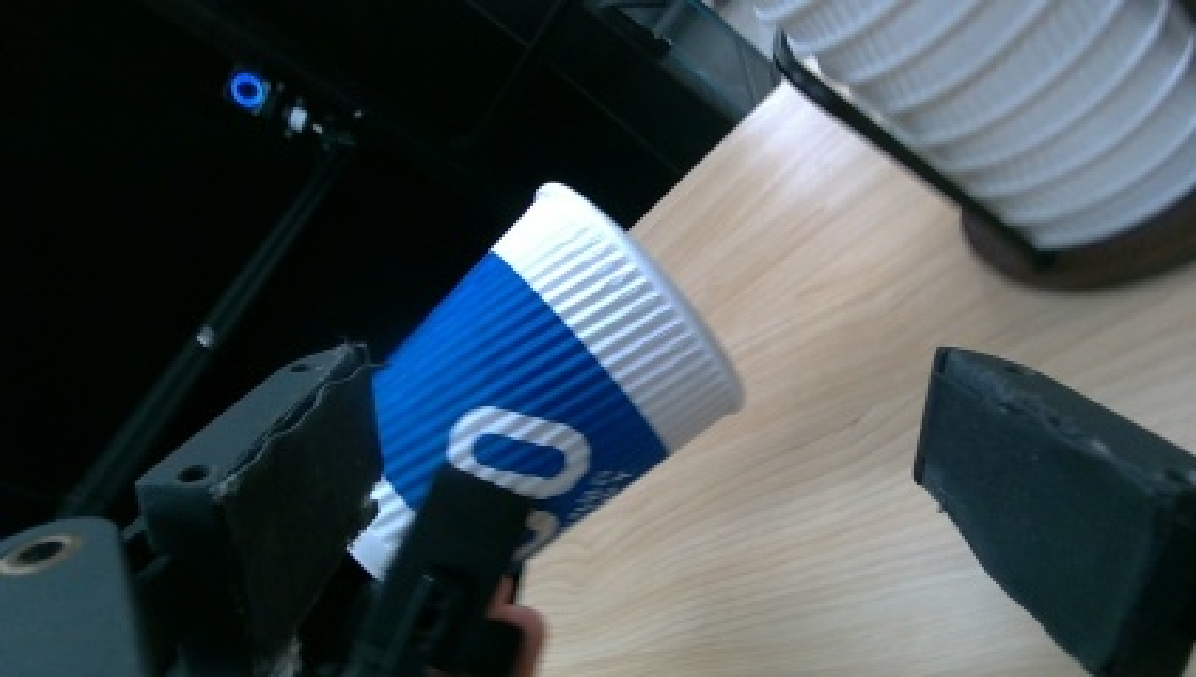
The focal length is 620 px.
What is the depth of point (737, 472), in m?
0.325
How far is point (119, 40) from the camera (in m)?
1.157
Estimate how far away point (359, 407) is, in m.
0.088
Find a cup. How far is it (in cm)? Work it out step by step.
Pixel: (559, 376)
Edges: (356, 557), (662, 277)
Size in the image = √((662 - 356)² + (557 - 277)²) = 415 px
Physical size ≈ 9.3 cm
Distance from the camera = focal length × physical size / size in the image = 620 × 9.3 / 415 = 13.9 cm
